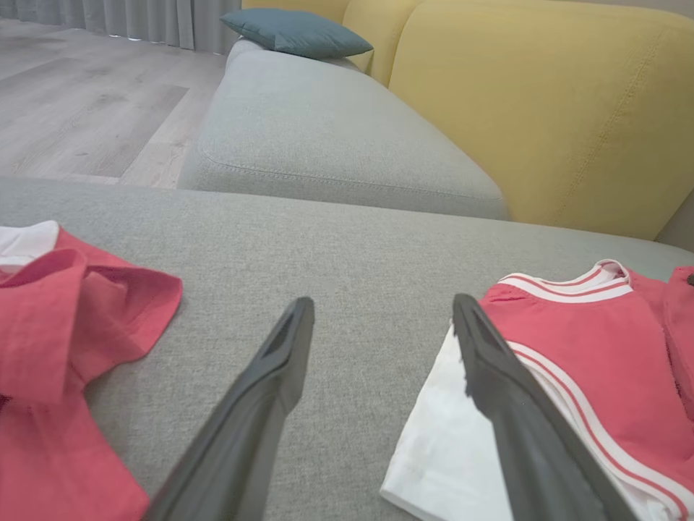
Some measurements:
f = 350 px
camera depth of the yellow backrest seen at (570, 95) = 56.9 centimetres
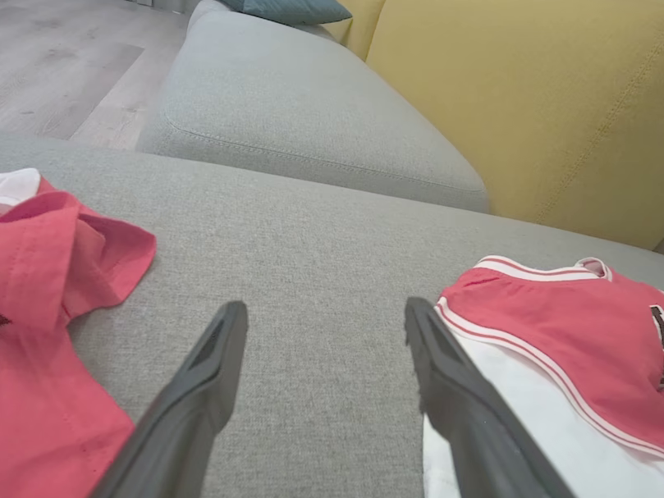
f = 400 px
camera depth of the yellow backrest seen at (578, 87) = 61.1 centimetres
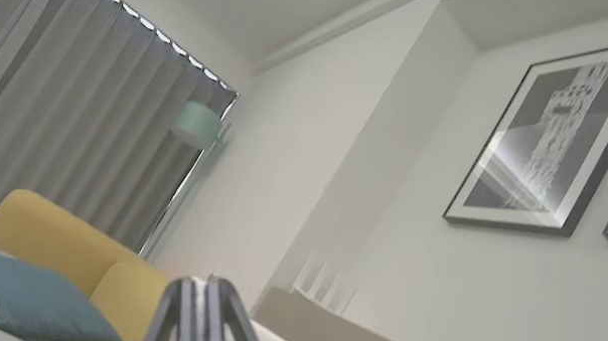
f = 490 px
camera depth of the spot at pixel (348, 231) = 193.9 centimetres
